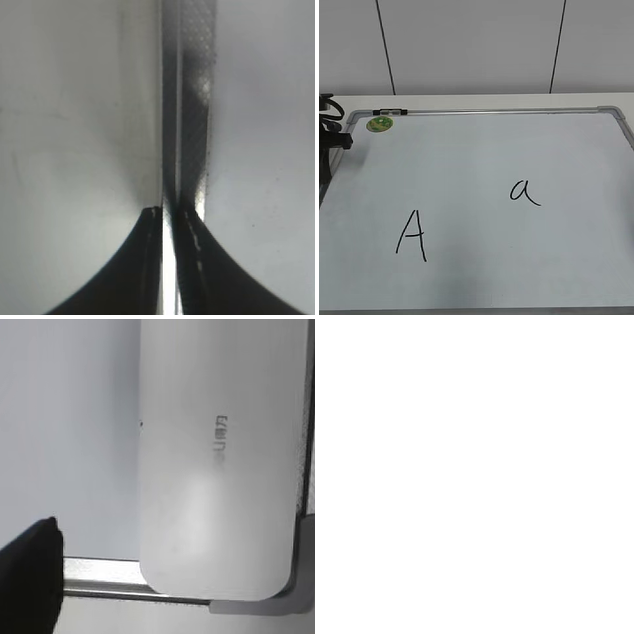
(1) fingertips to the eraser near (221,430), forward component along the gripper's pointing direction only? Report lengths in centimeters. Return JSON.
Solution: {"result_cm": 6.5}
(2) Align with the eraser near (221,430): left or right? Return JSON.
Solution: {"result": "right"}
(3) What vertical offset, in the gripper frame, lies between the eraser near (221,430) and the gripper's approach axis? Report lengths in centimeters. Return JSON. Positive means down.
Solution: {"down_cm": -0.6}
